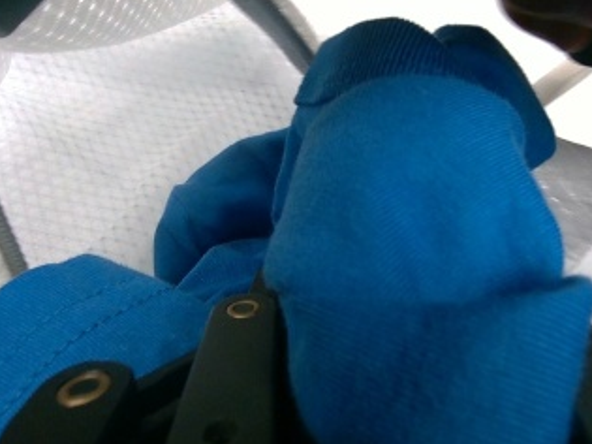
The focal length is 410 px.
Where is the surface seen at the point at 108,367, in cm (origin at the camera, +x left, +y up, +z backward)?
(3.1, -2.4, -7.1)

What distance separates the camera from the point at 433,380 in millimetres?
60

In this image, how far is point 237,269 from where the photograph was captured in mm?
127

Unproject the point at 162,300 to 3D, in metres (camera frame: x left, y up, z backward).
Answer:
(0.031, -0.019, -0.100)

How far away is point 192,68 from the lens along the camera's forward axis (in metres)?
0.238

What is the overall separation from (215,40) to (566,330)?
0.805 ft

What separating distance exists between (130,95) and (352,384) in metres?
0.211

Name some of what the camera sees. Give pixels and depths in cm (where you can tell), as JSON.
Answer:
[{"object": "mesh bag", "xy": [104, 138]}, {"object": "blue cloth", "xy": [405, 232], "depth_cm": 7.3}]

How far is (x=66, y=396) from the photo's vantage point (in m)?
0.065

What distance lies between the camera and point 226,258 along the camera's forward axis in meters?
0.132

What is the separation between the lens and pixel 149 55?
0.787 feet

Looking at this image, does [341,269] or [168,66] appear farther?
[168,66]

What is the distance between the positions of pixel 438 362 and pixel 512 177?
3.9 centimetres

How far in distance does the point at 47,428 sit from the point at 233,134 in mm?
178

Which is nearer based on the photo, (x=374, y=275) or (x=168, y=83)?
(x=374, y=275)

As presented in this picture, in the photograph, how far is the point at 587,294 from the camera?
0.203ft

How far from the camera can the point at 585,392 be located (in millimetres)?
58

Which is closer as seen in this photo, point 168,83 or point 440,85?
point 440,85
